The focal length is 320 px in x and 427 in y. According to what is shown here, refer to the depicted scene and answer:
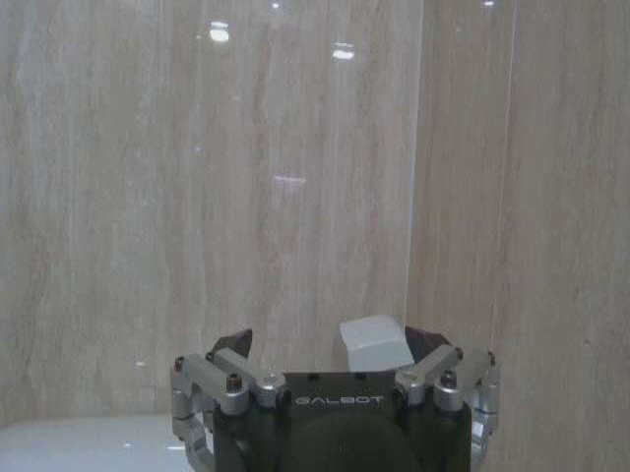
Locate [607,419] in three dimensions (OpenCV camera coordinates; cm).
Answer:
(23.8, 11.0, 25.4)

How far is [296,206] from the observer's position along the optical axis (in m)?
0.57

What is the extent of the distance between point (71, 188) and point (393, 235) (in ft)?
1.84

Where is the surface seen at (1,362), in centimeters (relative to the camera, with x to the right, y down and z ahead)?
(-52.2, 15.4, 52.5)

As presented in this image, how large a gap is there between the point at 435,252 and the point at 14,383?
723 millimetres

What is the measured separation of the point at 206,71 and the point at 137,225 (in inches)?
9.07

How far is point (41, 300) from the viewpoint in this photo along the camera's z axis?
0.53 m

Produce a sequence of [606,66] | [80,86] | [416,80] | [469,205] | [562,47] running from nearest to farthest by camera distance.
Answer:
[606,66] < [562,47] < [469,205] < [80,86] < [416,80]

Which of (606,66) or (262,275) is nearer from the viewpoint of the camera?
(606,66)

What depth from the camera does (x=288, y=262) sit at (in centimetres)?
57.7

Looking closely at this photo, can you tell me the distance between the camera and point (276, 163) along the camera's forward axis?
0.57m

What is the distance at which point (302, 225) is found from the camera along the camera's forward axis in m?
0.58

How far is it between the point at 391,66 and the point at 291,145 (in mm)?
224

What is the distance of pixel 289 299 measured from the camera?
1.906 feet

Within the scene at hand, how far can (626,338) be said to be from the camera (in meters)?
0.24

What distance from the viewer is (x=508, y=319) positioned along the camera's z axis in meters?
0.36

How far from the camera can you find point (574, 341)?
11.18 inches

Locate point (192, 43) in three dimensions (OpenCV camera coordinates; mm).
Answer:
(-211, -250, 540)

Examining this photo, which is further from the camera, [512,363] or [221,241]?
[221,241]

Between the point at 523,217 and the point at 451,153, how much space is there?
166 mm

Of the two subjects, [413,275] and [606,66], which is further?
[413,275]

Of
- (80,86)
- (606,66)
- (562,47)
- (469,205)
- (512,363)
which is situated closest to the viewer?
(606,66)

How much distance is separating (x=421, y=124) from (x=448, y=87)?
86 millimetres
